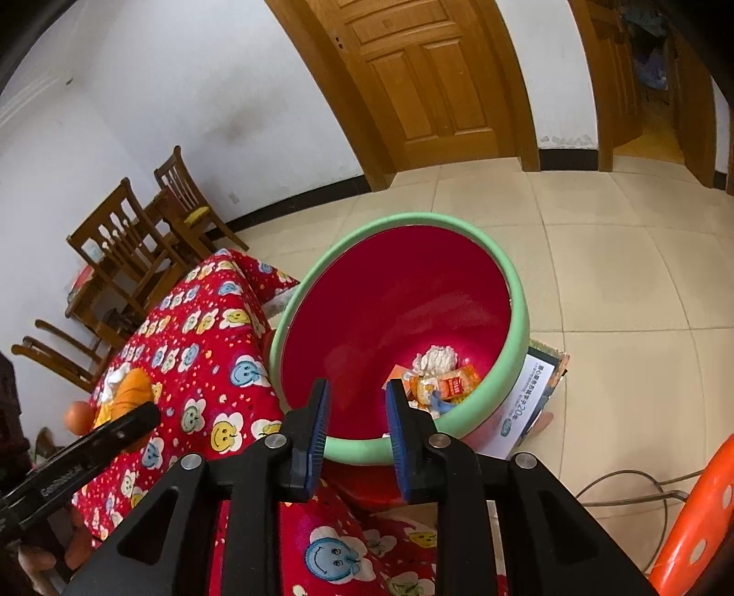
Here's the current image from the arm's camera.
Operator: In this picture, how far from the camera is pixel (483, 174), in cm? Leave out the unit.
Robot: 126.1
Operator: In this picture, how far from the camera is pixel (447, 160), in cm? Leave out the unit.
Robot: 144.9
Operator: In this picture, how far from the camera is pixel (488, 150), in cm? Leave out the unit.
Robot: 129.7
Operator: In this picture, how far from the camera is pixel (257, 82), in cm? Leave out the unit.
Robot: 111.4
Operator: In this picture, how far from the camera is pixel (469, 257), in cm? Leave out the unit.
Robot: 26.2
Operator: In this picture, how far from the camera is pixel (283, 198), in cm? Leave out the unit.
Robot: 184.1
